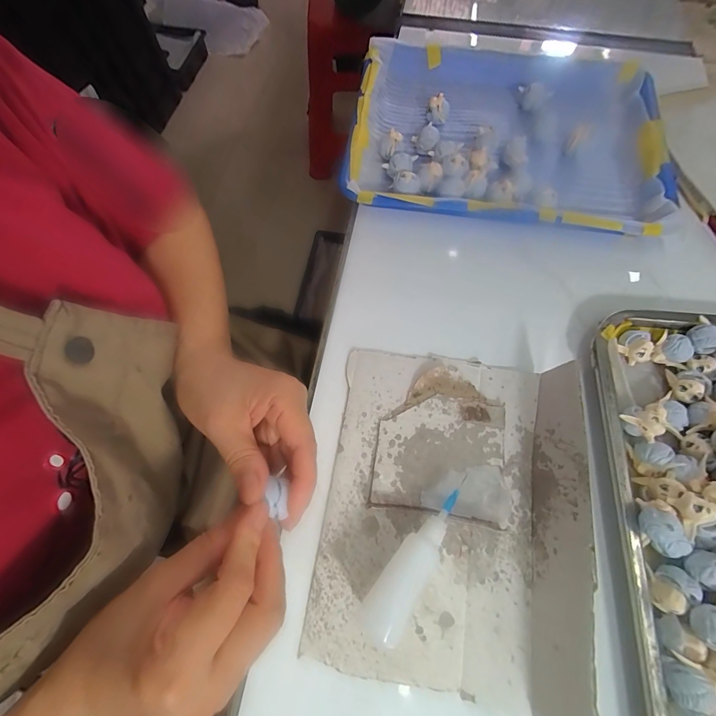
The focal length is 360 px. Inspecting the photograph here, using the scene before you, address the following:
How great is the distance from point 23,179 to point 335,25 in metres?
1.305

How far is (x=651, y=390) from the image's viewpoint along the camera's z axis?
310 mm

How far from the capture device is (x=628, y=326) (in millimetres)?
315

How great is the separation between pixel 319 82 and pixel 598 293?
4.733 ft

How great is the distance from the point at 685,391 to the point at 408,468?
0.761 ft

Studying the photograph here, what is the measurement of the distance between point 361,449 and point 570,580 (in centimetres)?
16.1

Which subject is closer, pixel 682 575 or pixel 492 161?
pixel 682 575

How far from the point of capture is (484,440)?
29.0 centimetres

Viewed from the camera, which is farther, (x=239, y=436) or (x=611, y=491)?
(x=611, y=491)

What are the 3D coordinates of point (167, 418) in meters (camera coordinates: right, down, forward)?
(-0.128, 0.041, 0.239)

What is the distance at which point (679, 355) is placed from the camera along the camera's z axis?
301 mm

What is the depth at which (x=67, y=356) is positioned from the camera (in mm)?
178

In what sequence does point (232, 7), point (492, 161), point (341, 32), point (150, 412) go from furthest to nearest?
point (232, 7) → point (341, 32) → point (492, 161) → point (150, 412)

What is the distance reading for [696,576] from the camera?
0.236 meters

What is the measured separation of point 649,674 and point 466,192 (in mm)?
395

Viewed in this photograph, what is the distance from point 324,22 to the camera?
1.124m

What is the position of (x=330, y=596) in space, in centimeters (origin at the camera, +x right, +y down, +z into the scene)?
(-2.0, 17.0, 25.4)

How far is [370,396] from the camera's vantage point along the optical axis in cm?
30.5

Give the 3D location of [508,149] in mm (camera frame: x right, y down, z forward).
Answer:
(158, -220, 376)

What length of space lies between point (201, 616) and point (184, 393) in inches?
4.82

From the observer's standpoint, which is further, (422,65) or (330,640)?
(422,65)

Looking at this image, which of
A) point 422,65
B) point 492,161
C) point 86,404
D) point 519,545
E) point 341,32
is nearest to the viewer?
point 86,404

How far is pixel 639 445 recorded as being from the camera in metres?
0.278
